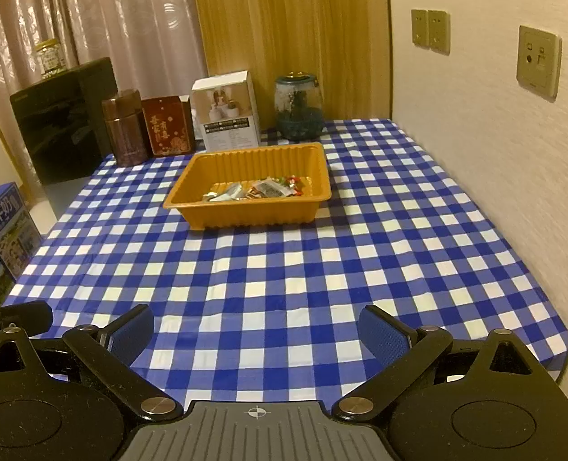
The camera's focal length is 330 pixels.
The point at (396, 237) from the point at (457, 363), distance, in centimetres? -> 45.7
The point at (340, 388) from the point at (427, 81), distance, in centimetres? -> 67.3
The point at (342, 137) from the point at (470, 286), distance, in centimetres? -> 55.7
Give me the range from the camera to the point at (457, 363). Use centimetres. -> 8.0
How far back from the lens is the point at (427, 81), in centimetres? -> 67.3
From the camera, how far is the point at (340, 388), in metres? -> 0.324
